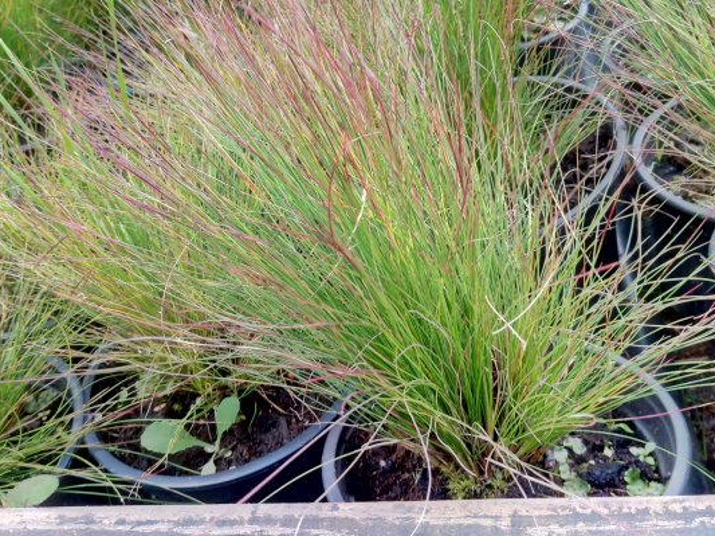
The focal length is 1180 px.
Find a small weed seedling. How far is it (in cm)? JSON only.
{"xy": [184, 441], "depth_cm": 63.7}
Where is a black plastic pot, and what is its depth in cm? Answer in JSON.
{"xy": [647, 429], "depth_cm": 62.2}
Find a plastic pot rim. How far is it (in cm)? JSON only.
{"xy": [655, 388], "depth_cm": 59.7}
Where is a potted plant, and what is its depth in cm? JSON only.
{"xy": [612, 472], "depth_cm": 61.0}
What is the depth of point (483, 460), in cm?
58.5
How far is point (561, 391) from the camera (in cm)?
55.7
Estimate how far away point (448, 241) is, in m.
0.556
